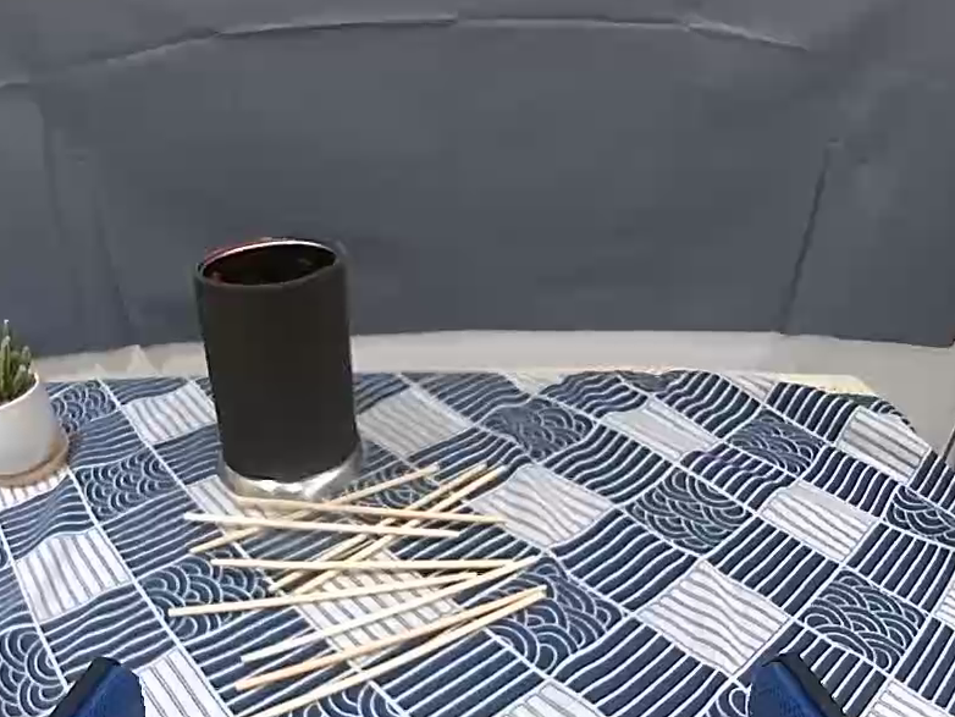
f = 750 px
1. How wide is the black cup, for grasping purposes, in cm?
9.8 cm.
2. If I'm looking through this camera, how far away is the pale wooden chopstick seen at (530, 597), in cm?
44.3 cm.
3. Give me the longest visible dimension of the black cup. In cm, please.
19.0 cm.
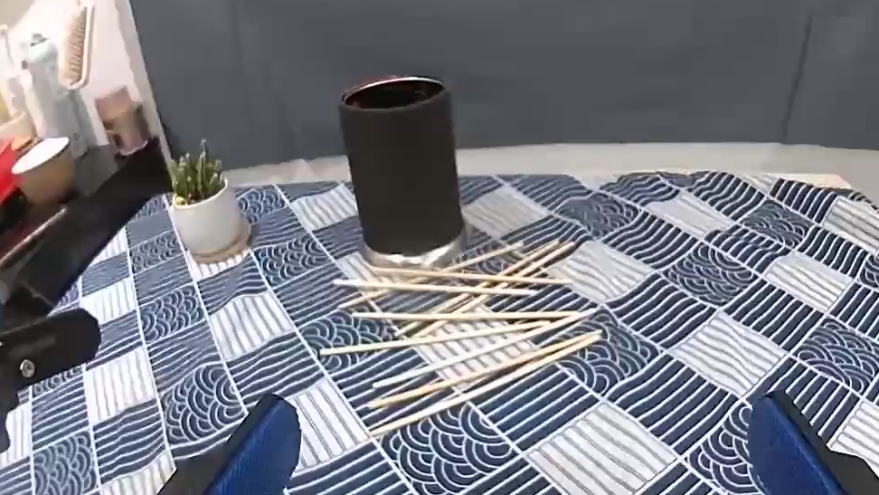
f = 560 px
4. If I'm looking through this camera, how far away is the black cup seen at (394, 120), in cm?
45.9 cm.
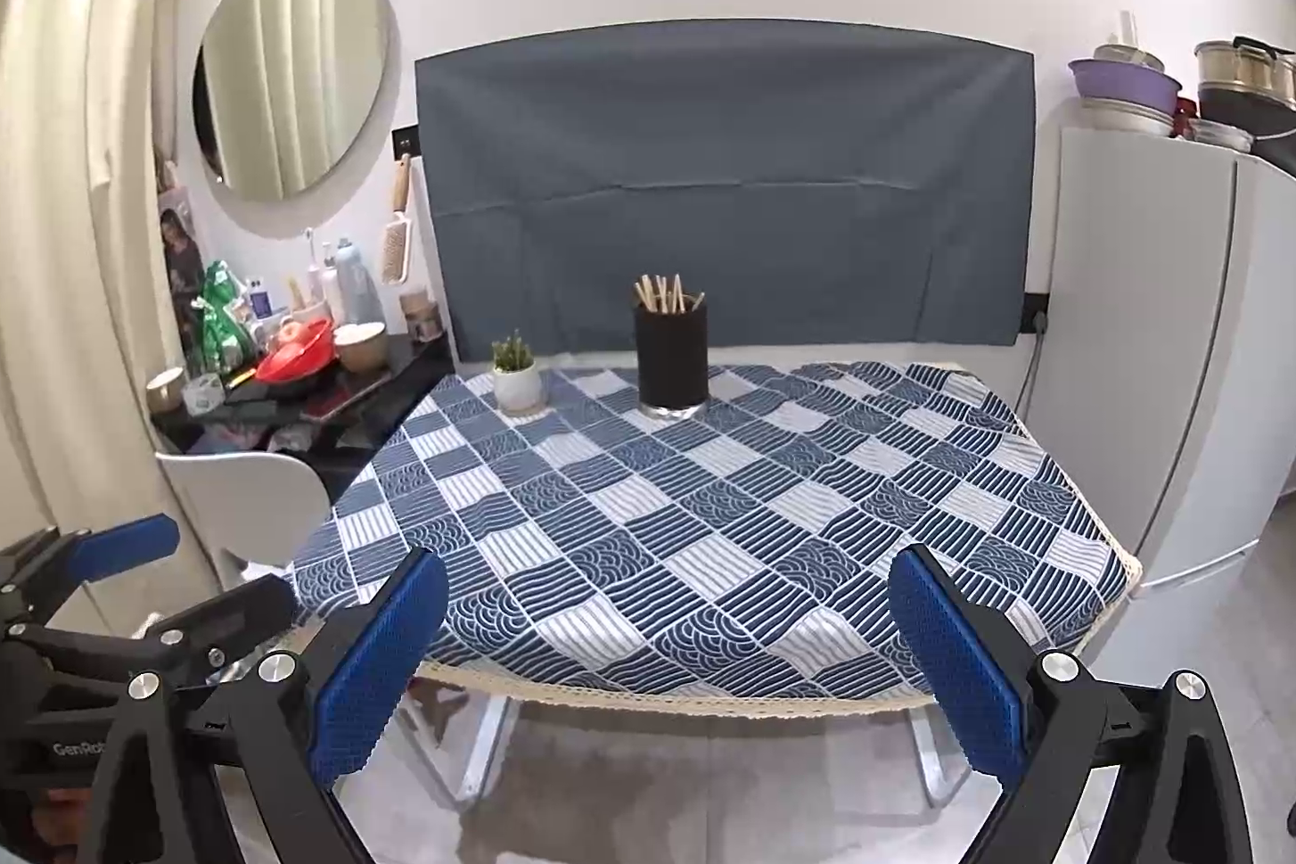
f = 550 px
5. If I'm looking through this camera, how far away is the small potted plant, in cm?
81.2 cm.
